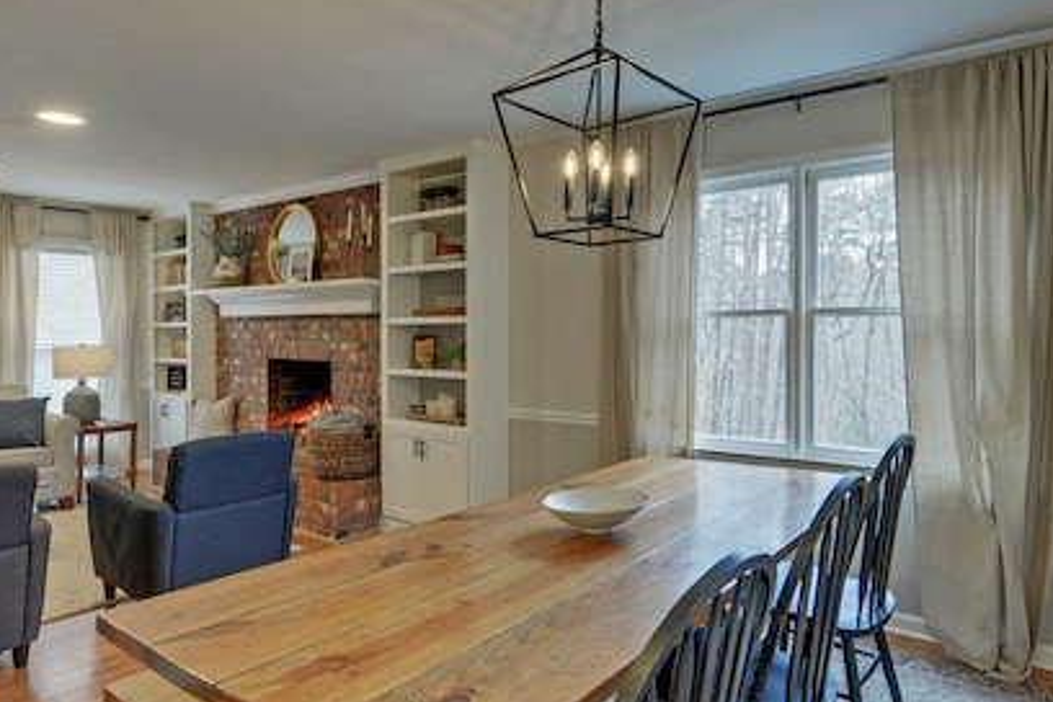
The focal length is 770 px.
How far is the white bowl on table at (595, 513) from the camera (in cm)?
203.1
